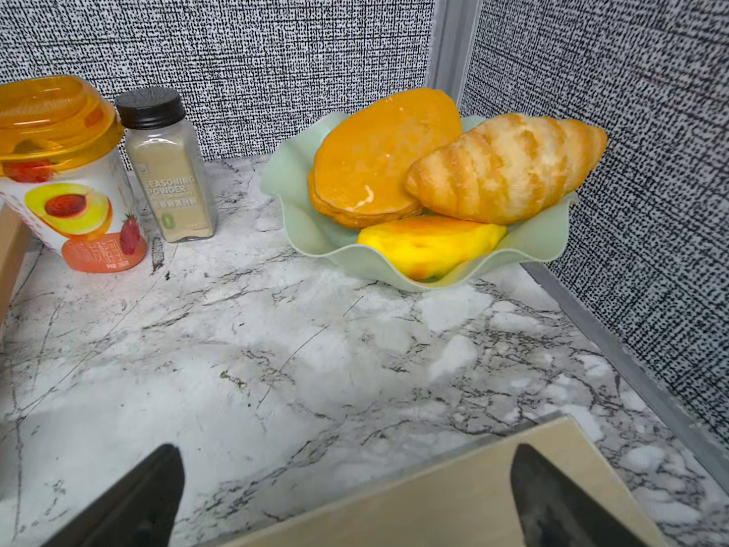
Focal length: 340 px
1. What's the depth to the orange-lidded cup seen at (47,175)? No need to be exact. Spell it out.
twenty centimetres
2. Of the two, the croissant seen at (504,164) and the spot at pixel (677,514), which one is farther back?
the croissant seen at (504,164)
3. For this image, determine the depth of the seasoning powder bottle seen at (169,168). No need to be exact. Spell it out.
twenty-five centimetres
